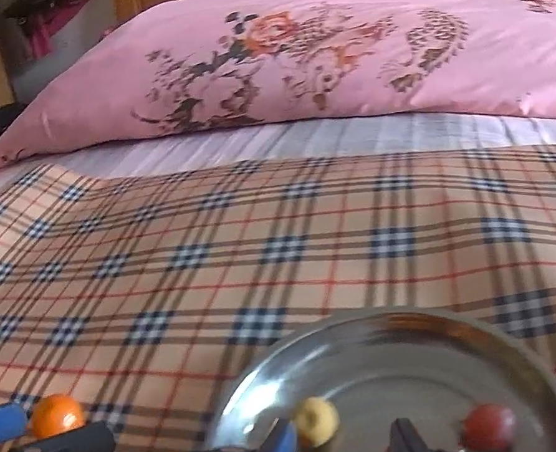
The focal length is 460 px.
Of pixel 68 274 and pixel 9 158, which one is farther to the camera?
pixel 9 158

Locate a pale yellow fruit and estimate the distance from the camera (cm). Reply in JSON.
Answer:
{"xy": [316, 419], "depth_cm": 24.5}

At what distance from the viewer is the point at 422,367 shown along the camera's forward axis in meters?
0.278

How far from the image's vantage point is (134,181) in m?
0.696

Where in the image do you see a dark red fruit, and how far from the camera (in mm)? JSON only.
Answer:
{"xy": [490, 425], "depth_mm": 216}

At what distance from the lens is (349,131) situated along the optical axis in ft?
2.333

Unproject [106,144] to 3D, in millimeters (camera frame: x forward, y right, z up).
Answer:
(902, -351, 176)

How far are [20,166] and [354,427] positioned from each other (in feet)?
3.220

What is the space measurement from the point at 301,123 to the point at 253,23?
0.729 feet

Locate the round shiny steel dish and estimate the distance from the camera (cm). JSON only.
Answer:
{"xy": [536, 365], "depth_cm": 23.6}

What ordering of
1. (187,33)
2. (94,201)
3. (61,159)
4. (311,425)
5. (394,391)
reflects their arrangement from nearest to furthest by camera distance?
(311,425), (394,391), (94,201), (187,33), (61,159)

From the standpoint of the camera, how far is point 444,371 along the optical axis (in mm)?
271

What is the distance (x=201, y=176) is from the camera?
0.631 m

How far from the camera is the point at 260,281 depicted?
0.397 metres

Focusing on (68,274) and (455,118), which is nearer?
(68,274)

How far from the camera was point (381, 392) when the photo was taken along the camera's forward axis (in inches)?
10.86

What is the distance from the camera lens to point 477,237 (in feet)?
1.192

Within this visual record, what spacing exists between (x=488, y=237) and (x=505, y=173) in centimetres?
15.1

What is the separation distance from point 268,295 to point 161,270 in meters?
0.134

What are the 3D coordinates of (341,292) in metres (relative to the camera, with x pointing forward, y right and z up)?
(0.362, 0.050, -0.052)
